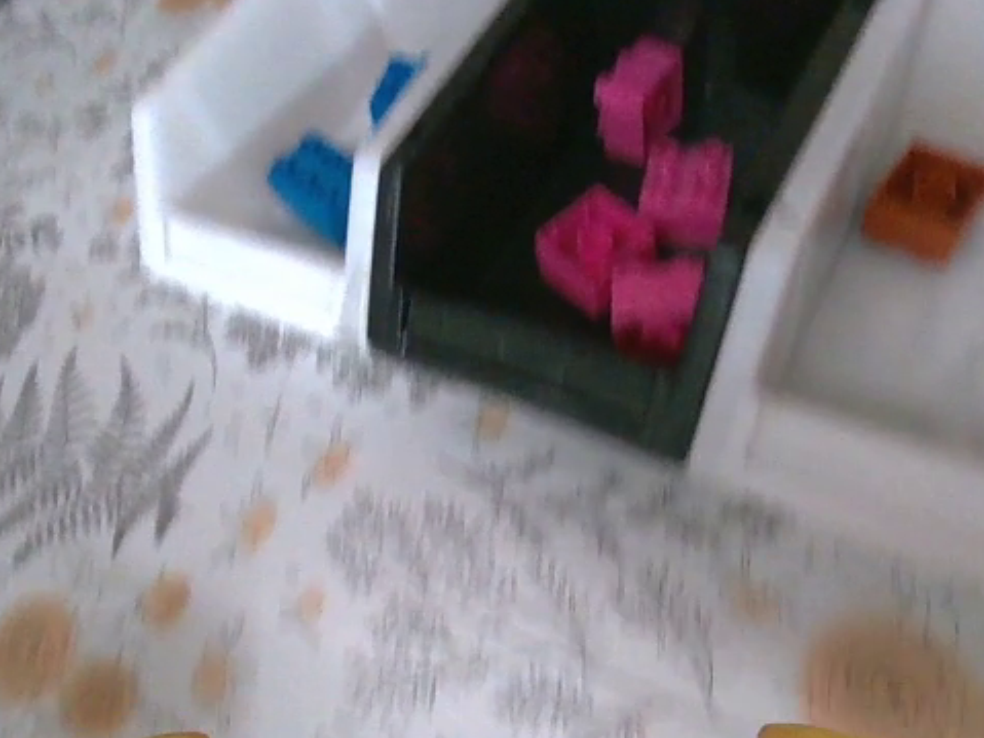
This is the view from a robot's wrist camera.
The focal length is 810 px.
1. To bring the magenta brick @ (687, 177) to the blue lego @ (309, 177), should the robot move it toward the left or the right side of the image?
left
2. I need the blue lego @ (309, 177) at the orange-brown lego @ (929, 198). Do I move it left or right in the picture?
right
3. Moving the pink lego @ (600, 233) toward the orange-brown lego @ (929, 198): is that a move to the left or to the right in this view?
right
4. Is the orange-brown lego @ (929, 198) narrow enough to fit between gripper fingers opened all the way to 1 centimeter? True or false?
False
